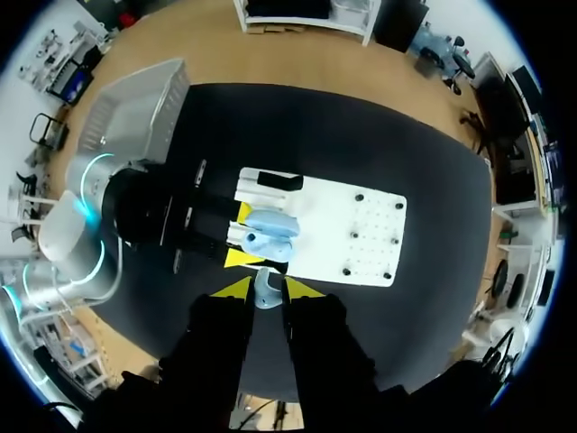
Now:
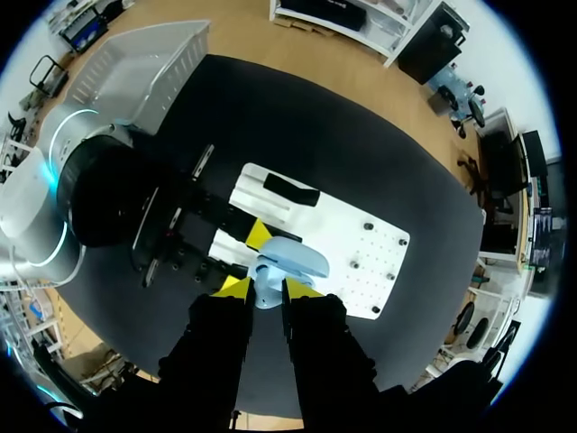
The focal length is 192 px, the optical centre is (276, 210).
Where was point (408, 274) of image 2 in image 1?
[414, 236]
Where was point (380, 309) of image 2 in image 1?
[392, 275]
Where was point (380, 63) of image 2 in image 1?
[358, 43]
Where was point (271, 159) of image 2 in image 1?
[261, 159]
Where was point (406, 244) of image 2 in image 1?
[403, 206]
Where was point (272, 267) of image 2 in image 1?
[258, 234]
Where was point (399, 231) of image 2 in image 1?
[393, 196]
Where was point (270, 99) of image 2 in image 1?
[250, 111]
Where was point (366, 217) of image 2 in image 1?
[355, 190]
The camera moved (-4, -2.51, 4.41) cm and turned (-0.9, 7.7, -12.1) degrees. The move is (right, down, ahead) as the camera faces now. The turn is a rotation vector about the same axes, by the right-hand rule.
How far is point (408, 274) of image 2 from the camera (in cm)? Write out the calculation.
Same point in image 1: (414, 236)
Lens distortion: too large to triangulate
Estimated depth ≈ 27.6 cm
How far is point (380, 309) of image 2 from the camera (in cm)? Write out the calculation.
Same point in image 1: (392, 275)
Lens distortion: too large to triangulate
Estimated depth ≈ 25.4 cm
